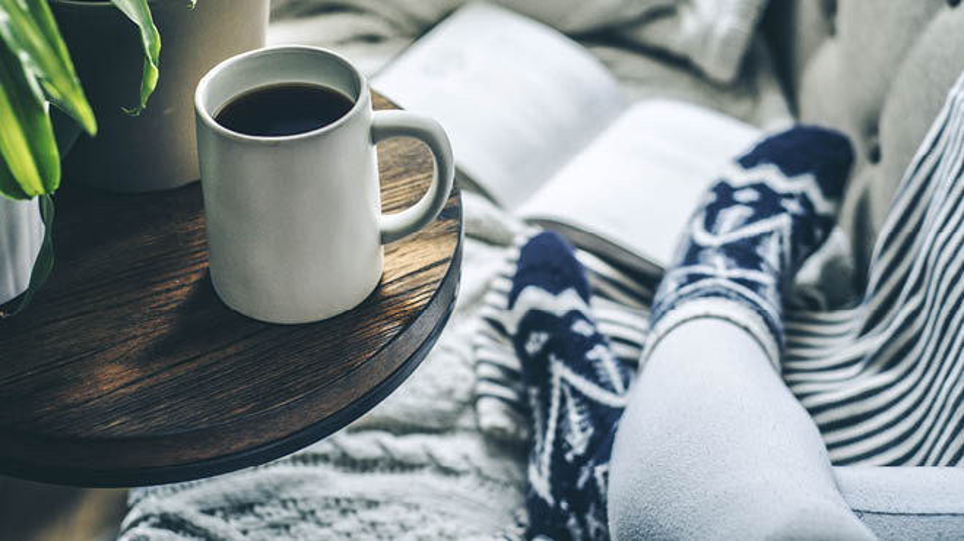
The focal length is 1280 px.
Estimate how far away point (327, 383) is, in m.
0.57
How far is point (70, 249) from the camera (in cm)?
62.3
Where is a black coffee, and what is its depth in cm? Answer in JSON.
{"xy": [284, 110], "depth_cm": 56.9}
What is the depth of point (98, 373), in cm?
57.1
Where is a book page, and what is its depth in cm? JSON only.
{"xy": [643, 179], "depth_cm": 98.8}
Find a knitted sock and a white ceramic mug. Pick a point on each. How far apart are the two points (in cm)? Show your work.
Knitted sock: at (755, 237), depth ≈ 85.8 cm
White ceramic mug: at (303, 190), depth ≈ 53.7 cm
Gap across the image ≈ 25.8 cm
Depth gap = 85.8 - 53.7 = 32.1 cm
Straight-line distance = sqrt(gap across the image^2 + depth gap^2) = sqrt(25.8^2 + 32.1^2) = 41.2 cm
